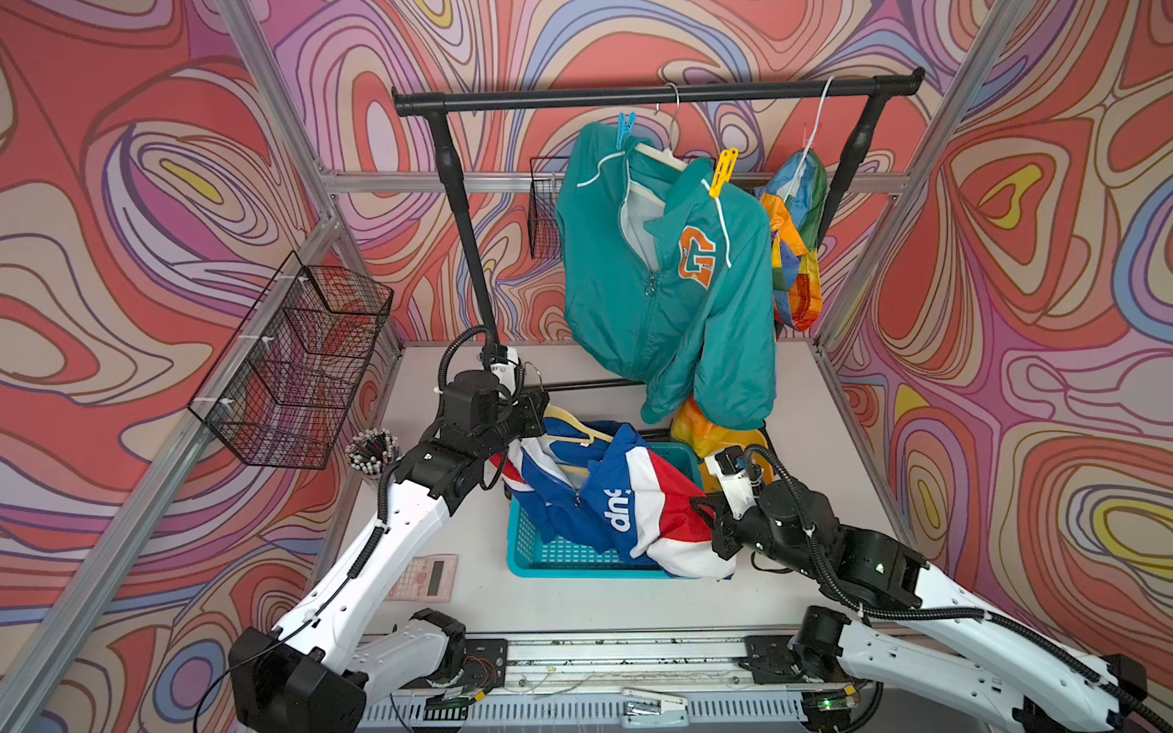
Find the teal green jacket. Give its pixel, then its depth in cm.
(674, 294), 74.0 cm
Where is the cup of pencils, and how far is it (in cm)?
(368, 451), 81.7 cm
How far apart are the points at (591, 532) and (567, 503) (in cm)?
7.3
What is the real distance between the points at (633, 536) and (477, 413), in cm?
36.1
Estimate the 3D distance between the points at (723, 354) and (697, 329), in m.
0.051
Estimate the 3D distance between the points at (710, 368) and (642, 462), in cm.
17.6
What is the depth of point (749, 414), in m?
0.747
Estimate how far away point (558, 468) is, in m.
0.789
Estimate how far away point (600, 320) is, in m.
0.821
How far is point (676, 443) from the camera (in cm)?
90.5
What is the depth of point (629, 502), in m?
0.755
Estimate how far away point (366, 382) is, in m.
1.129
